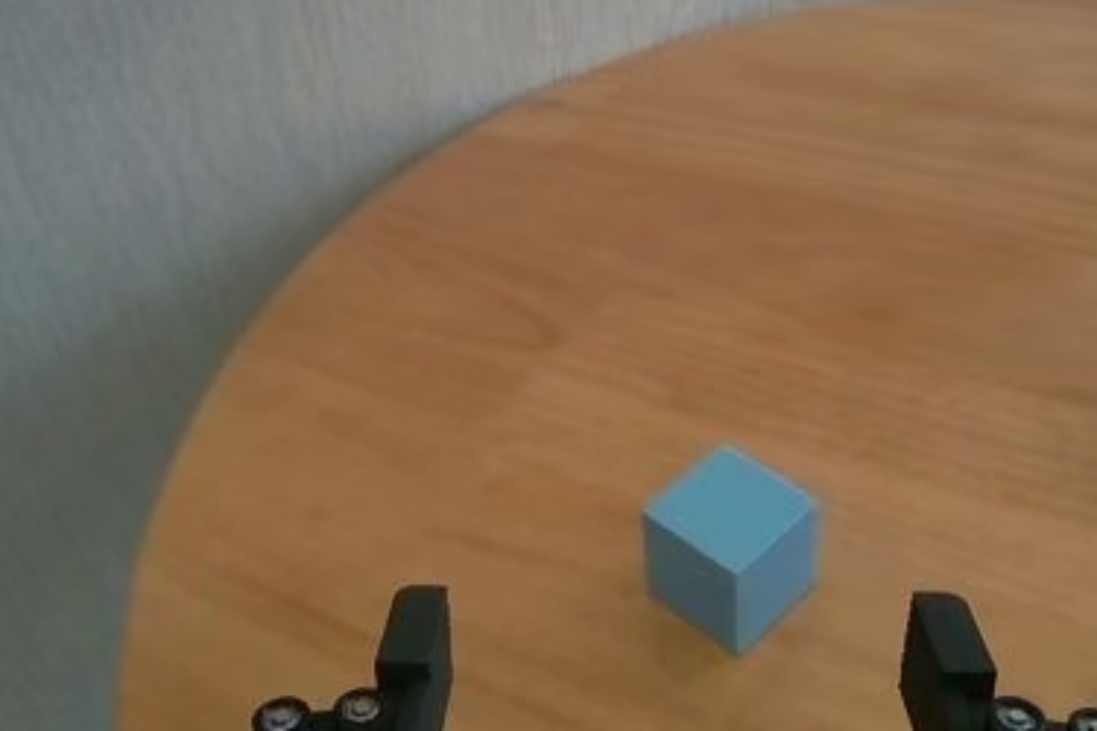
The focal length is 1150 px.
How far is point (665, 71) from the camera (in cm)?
51.1
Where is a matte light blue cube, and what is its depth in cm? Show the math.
Position in the image: (732, 527)
Endpoints: (661, 493), (803, 597)
Size in pixels = √((803 - 661)² + (597 - 493)²) = 176 px
Physical size ≈ 4.4 cm
Distance from the camera = focal length × physical size / size in pixels = 1150 × 4.4 / 176 = 28.8 cm
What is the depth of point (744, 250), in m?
0.401
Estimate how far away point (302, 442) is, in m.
0.342
